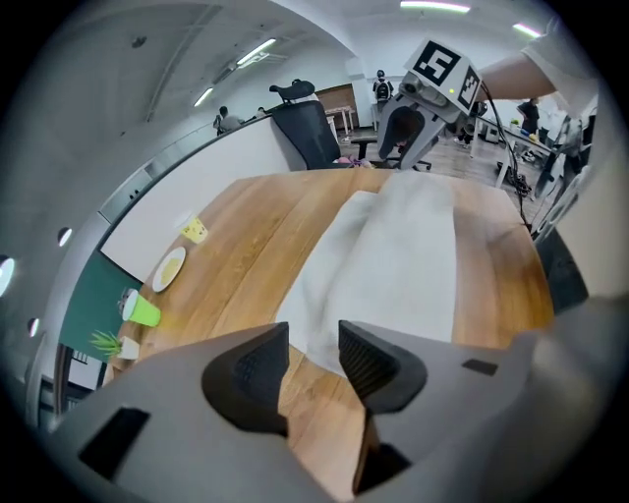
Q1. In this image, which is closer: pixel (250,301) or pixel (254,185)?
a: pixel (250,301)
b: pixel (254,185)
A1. a: pixel (250,301)

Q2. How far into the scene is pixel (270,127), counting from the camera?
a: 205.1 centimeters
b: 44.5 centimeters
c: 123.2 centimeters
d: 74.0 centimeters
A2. d: 74.0 centimeters

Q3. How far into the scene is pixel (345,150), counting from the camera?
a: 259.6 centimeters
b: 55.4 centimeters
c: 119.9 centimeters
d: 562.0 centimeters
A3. a: 259.6 centimeters

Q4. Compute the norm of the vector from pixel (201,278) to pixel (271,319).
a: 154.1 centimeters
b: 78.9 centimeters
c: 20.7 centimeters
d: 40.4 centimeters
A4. c: 20.7 centimeters

